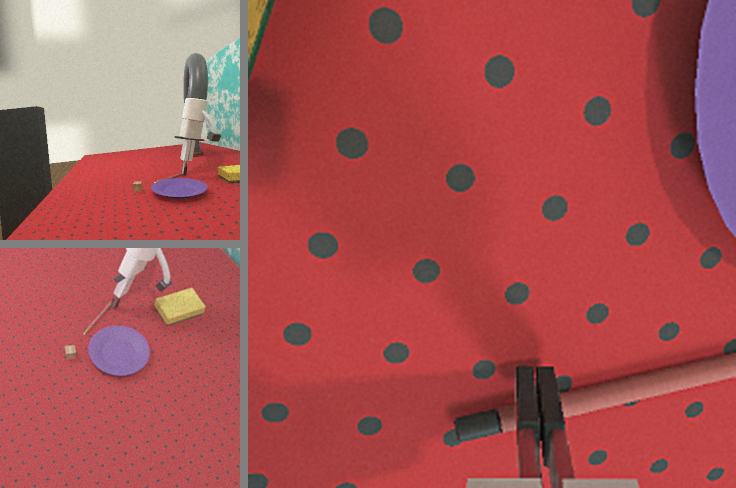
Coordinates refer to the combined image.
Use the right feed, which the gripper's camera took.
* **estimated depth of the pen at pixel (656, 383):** 161 mm.
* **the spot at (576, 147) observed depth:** 129 mm.
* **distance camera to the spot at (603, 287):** 149 mm.
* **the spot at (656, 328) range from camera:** 160 mm.
